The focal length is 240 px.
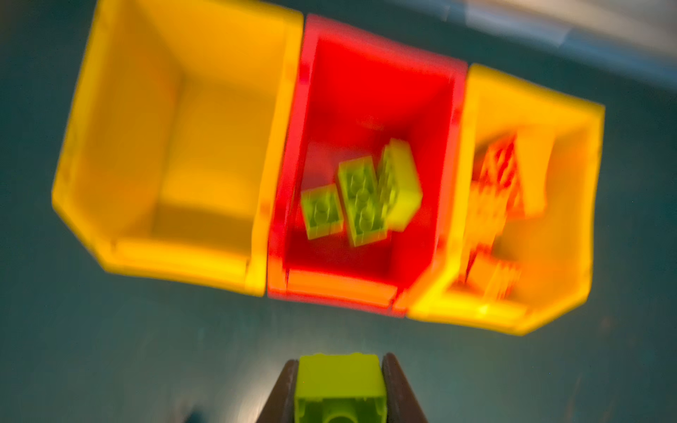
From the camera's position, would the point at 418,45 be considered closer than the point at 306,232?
No

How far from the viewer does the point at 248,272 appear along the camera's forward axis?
0.175 m

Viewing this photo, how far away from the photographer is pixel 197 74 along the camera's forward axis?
216 mm

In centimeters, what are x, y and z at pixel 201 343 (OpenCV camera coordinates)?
(-12.0, 9.7, 21.4)

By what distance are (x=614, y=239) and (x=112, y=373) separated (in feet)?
1.775

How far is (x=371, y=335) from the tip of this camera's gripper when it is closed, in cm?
15.3

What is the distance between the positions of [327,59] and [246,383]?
0.265 m

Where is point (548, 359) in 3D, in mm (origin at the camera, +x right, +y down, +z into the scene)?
(238, 135, 262)

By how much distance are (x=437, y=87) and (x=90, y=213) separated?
258 mm

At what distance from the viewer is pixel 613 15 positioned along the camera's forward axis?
0.269 m

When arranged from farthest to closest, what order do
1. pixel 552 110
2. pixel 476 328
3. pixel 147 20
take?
pixel 476 328
pixel 552 110
pixel 147 20

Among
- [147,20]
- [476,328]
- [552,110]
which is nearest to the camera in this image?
[147,20]

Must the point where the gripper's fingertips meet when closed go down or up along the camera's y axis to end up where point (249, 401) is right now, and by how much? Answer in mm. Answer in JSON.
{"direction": "down", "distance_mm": 97}

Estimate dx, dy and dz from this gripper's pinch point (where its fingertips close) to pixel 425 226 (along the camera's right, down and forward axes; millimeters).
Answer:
(69, -52, 84)

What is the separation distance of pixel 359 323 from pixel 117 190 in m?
0.224

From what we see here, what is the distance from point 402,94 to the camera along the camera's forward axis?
198 millimetres

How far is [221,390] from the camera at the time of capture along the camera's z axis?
214mm

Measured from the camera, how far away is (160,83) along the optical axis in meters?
0.195

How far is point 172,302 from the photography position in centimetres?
21.2

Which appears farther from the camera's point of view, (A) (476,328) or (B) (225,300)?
(A) (476,328)

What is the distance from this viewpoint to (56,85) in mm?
206

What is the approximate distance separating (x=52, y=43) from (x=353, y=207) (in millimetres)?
296

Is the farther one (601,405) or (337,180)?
(601,405)

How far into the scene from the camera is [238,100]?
0.225 meters

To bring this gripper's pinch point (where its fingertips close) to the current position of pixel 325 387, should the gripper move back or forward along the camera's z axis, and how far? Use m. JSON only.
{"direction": "back", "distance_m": 0.018}

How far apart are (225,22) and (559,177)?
28.1cm

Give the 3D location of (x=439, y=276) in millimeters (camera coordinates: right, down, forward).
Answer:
(73, 31, 165)
